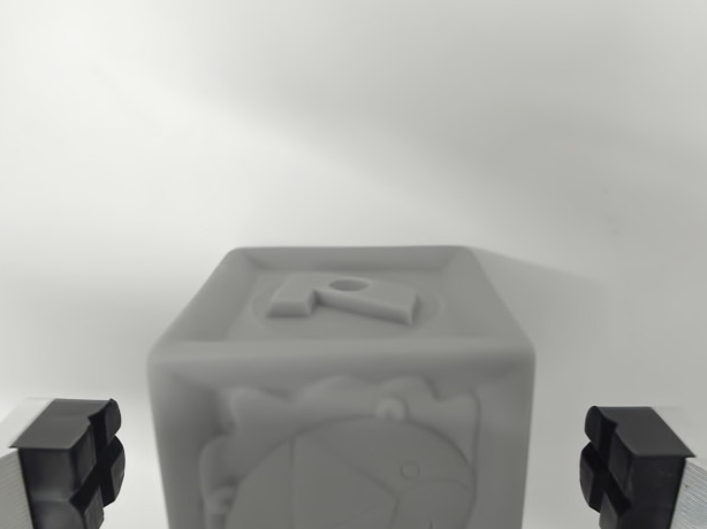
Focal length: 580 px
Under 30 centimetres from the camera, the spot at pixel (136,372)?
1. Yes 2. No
1
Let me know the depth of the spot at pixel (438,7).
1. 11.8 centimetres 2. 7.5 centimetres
1
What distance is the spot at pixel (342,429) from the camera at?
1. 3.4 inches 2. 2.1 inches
1
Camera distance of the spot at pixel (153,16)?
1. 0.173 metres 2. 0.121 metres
2
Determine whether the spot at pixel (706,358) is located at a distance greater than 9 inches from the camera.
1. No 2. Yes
1
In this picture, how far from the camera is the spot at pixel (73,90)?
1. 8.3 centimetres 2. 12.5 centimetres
2
